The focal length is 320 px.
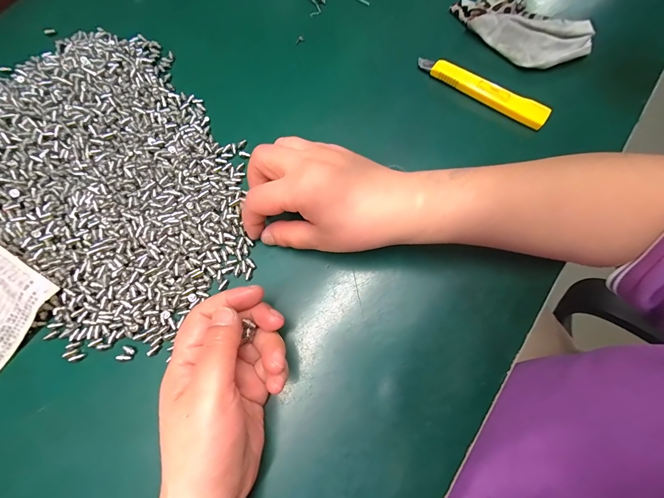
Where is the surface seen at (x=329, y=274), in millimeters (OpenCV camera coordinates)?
(-2, 20, 255)

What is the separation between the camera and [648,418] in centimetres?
17.6

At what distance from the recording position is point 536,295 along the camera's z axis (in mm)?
247

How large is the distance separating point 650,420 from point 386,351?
0.150 meters

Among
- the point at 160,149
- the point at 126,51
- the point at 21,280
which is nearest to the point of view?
the point at 21,280

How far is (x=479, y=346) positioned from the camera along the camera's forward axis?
0.761 feet

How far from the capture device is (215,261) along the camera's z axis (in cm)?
25.5

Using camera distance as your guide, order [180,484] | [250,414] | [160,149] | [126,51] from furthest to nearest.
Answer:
1. [126,51]
2. [160,149]
3. [250,414]
4. [180,484]

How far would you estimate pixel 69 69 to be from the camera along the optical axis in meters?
0.290

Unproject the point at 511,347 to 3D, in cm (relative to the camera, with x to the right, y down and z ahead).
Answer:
(13.3, 7.3, 23.4)

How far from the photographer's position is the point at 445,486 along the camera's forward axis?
209 mm

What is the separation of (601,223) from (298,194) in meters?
0.208

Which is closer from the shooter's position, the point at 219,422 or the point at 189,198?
the point at 219,422

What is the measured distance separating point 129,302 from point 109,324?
22 mm

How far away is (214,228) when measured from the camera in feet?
0.847

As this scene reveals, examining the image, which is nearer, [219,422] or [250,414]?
[219,422]

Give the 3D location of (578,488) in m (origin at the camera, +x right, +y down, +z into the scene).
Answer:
(0.142, 0.139, 0.182)

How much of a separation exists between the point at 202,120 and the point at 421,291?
25.0 centimetres

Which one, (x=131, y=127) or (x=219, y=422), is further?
(x=131, y=127)

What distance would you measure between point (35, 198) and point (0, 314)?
98mm

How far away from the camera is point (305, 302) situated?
0.251m

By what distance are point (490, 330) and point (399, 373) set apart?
0.251 ft

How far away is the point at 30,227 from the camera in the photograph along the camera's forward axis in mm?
258
